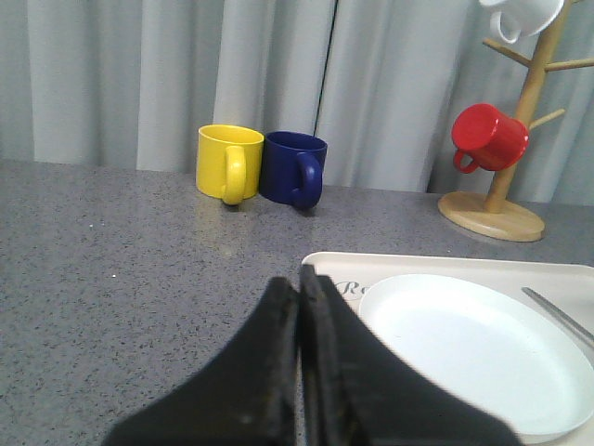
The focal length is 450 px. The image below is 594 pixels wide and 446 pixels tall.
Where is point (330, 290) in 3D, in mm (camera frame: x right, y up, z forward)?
(8, -21, 109)

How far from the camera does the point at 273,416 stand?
62mm

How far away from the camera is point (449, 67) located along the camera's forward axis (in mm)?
665

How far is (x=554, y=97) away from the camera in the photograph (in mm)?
722

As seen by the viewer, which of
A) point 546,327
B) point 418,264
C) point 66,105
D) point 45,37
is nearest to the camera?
point 546,327

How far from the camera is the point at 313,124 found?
689 mm

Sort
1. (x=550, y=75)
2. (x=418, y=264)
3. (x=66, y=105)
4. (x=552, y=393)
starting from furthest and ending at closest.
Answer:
(x=550, y=75) → (x=66, y=105) → (x=418, y=264) → (x=552, y=393)

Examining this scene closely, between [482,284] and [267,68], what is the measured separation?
409 mm

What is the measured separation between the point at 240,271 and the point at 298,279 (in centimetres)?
5.8

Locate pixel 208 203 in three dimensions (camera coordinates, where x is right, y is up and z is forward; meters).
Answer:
(-0.117, -0.002, 0.593)

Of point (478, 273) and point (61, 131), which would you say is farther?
point (61, 131)

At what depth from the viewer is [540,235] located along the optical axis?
2.101 feet

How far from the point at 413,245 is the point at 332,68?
27.7 centimetres

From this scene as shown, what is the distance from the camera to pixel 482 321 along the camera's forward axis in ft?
1.407

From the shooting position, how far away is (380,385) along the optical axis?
69 mm

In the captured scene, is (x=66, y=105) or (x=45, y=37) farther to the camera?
(x=66, y=105)

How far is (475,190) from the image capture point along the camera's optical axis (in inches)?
30.42

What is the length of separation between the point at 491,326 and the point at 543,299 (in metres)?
0.099

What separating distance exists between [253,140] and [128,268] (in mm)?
277

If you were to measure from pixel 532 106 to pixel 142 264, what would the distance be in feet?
1.721

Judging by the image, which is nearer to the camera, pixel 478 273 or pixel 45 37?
pixel 478 273

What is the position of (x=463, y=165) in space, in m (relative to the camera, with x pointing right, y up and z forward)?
(0.258, 0.057, 0.711)

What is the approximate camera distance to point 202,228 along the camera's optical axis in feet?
1.734
